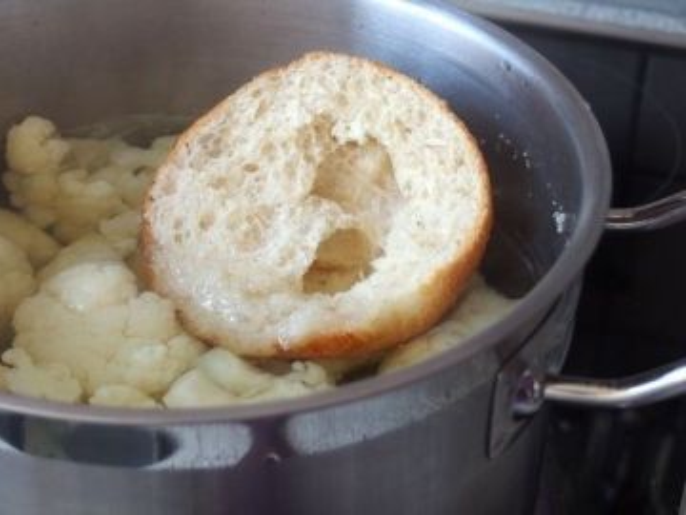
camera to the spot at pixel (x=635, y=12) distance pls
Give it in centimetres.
62.0
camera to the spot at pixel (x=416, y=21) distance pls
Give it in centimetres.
58.6
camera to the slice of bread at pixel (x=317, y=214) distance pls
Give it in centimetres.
56.1
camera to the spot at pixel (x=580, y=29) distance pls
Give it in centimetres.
62.2
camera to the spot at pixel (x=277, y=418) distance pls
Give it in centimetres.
44.8
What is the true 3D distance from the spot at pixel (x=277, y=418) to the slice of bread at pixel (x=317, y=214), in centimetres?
12.2
